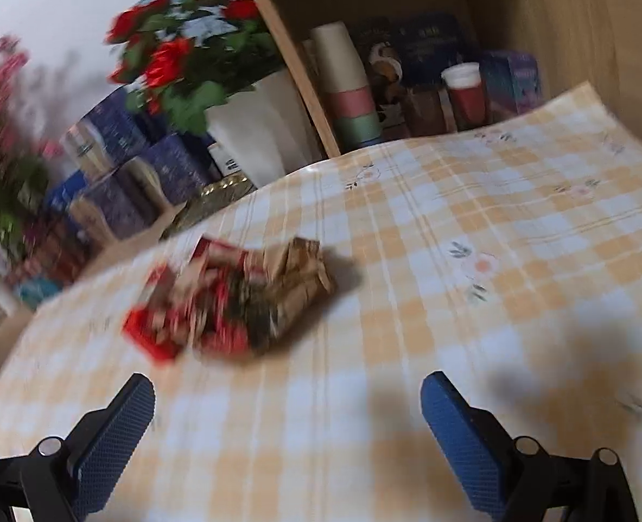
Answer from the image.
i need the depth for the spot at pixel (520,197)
~29.1cm
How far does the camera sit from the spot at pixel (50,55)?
~58.8cm
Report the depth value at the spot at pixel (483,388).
~17.1cm
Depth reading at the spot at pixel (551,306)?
~19.1cm
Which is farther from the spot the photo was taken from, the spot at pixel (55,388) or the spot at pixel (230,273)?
the spot at pixel (55,388)
